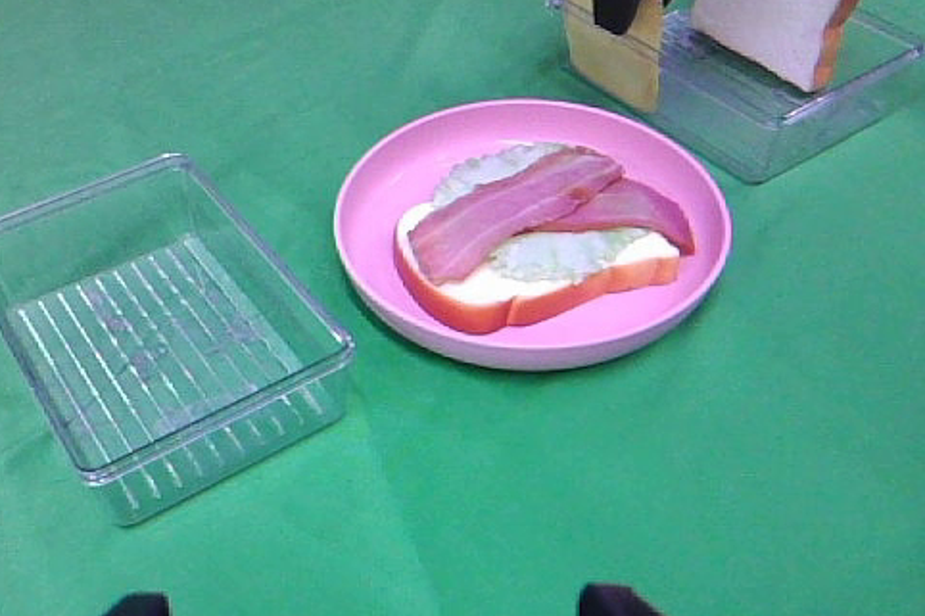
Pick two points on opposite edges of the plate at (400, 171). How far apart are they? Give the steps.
Physical span ≈ 21.0 cm
Edge pixels: (334, 234), (730, 234)
Apparent span = 730 − 334 = 396 px
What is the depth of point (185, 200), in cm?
54.4
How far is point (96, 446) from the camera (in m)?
0.46
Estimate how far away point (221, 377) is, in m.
0.49
